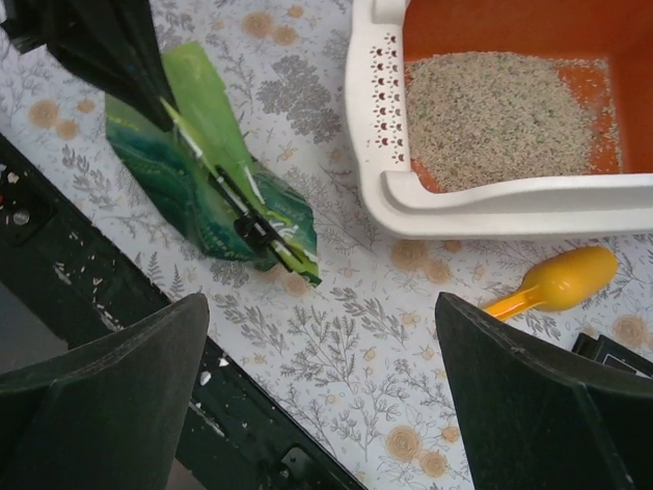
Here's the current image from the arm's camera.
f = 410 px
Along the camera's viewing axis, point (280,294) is 0.492 m out.
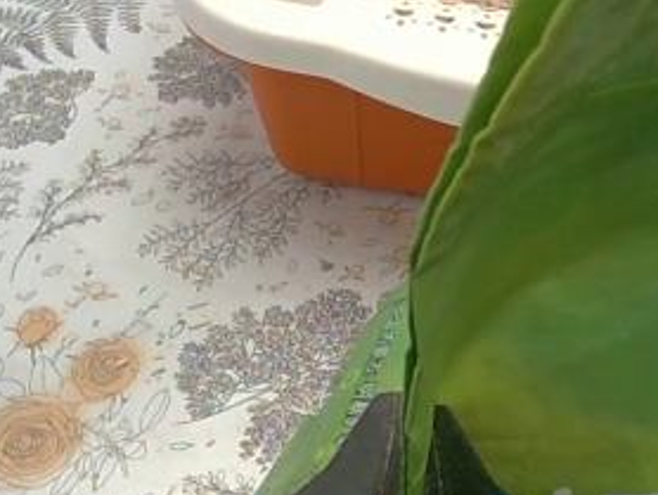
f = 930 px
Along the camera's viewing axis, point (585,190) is 0.135 m out.
